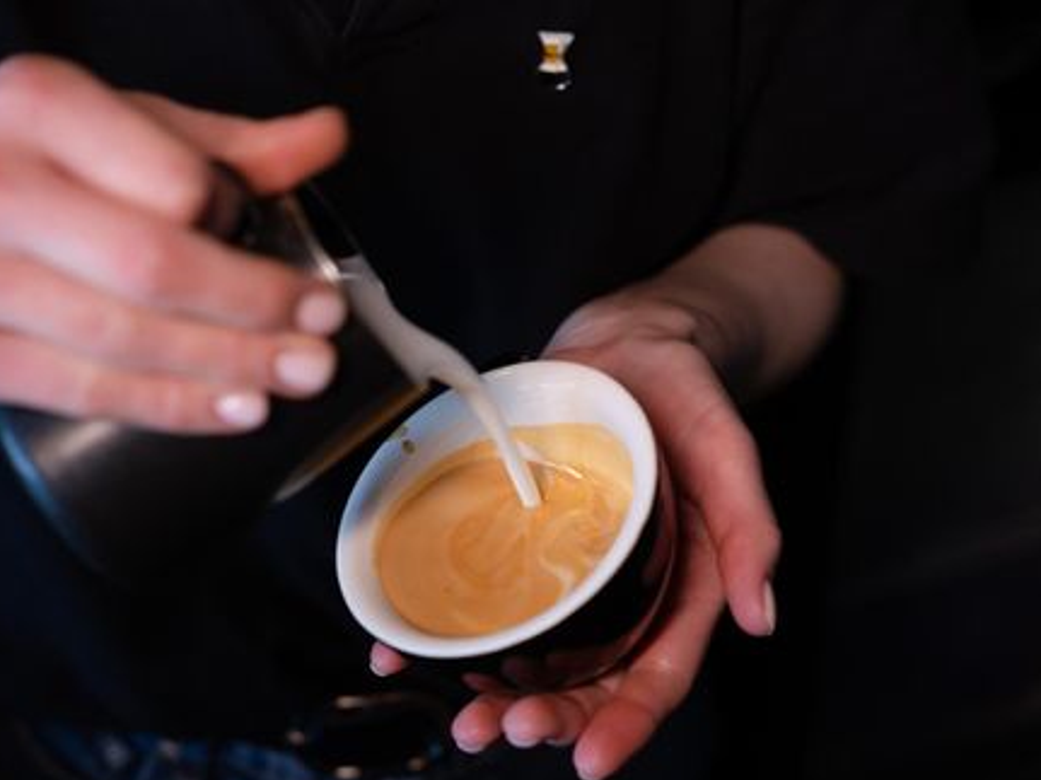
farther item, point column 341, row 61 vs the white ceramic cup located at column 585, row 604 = point column 341, row 61
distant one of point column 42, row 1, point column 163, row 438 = point column 42, row 1
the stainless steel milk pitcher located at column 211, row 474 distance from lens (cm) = 52
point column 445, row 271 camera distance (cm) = 71
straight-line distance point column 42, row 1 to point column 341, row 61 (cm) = 10
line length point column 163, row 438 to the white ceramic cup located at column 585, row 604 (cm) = 13
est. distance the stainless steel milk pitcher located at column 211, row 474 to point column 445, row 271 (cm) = 21
